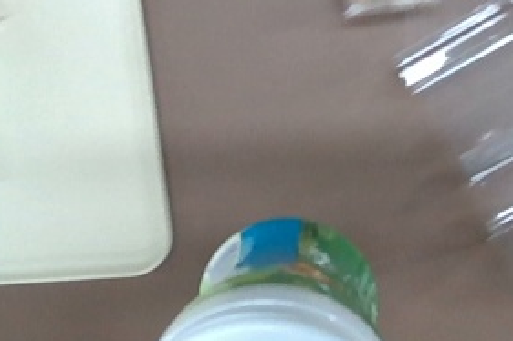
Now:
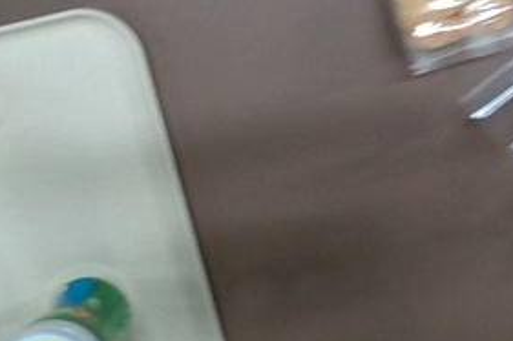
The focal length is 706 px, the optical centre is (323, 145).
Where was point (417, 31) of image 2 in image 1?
out of view
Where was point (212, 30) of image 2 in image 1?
out of view
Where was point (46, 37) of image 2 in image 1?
out of view
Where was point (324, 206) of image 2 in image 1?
[266, 123]
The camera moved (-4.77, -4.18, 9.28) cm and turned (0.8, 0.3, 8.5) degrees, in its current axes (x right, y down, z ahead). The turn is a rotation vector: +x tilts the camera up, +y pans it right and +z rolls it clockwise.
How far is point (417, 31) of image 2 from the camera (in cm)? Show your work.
Match in image 1: out of view, so can't triangulate
Estimated depth ≈ 37.3 cm
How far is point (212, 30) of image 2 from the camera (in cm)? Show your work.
Match in image 1: out of view, so can't triangulate
Estimated depth ≈ 42.1 cm
